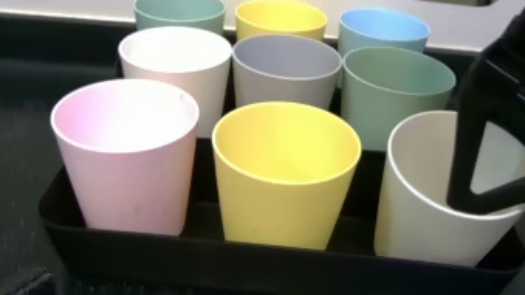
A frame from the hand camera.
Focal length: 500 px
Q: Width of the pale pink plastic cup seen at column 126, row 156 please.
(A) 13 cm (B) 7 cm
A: (B)
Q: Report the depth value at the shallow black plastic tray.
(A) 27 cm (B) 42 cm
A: (A)
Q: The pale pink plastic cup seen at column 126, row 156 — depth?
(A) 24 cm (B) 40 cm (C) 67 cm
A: (A)
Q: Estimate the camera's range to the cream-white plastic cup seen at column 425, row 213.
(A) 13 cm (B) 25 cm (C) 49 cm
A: (B)
